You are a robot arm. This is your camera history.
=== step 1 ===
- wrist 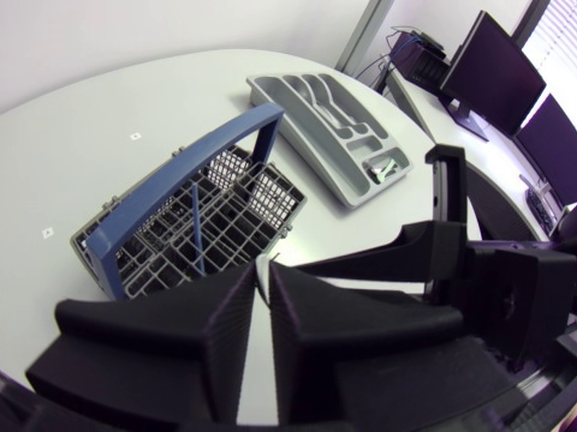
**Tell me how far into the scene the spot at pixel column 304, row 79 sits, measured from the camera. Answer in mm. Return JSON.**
{"answer_mm": 614}

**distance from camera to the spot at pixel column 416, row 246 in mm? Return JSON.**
{"answer_mm": 121}

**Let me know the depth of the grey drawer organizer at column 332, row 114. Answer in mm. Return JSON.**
{"answer_mm": 657}

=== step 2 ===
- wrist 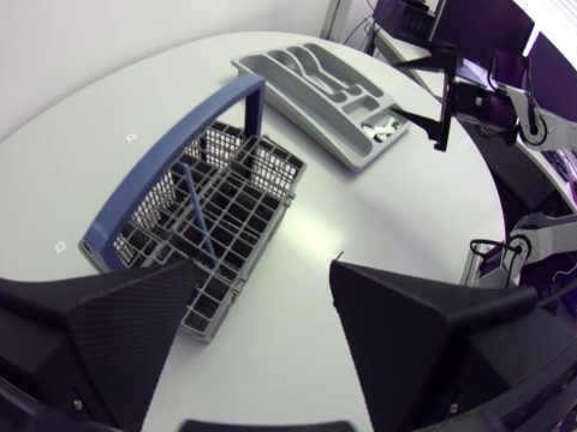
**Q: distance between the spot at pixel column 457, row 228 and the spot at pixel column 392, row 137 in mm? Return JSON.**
{"answer_mm": 231}

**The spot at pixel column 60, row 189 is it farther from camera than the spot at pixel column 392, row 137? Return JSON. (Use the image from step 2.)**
{"answer": false}

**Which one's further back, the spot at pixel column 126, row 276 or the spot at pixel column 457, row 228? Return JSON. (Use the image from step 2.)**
{"answer": "spot at pixel column 457, row 228"}

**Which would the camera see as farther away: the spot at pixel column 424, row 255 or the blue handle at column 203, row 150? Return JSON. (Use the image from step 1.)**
{"answer": "blue handle at column 203, row 150"}

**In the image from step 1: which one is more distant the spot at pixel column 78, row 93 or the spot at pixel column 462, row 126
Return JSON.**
{"answer": "spot at pixel column 462, row 126"}

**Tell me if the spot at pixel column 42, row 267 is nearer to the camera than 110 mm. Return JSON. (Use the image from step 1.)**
{"answer": false}

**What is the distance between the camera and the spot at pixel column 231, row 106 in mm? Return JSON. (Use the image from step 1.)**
{"answer_mm": 550}

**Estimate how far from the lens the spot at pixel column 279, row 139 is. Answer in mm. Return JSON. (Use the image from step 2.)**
{"answer_mm": 488}

